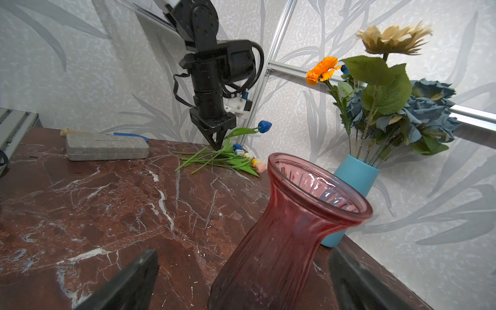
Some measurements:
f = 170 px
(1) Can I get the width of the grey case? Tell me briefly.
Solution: That'd be about 2.6 inches.
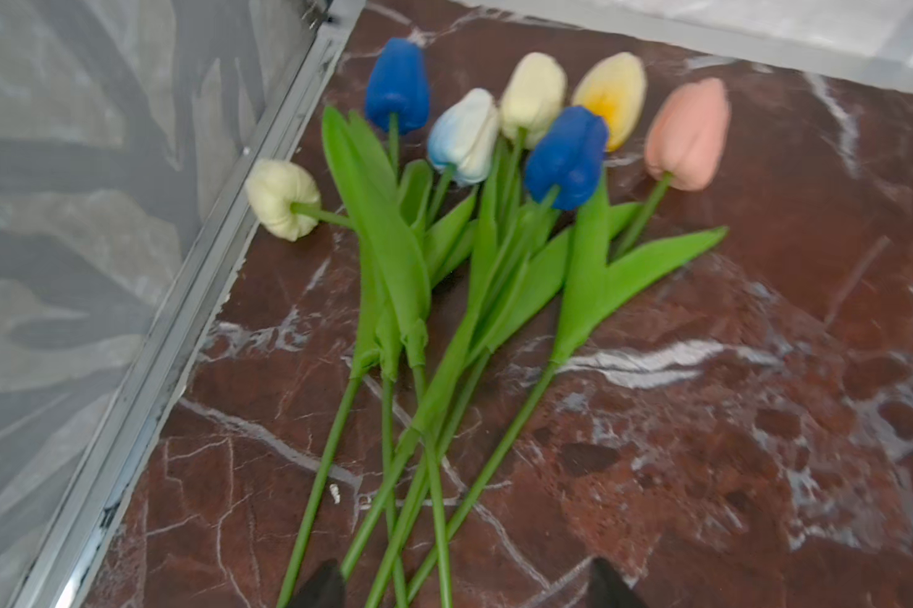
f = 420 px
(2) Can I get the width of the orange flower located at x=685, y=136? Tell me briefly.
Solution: That'd be about 1.4 inches.
